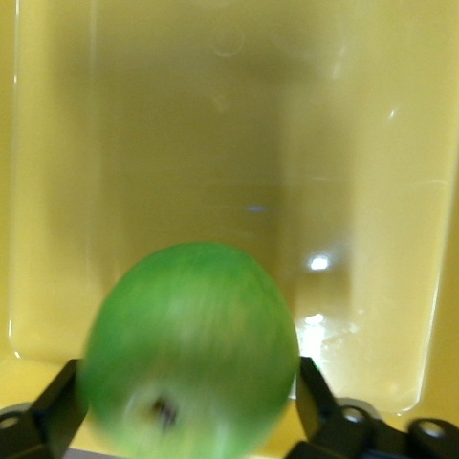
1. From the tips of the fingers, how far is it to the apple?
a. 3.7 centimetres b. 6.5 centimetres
b
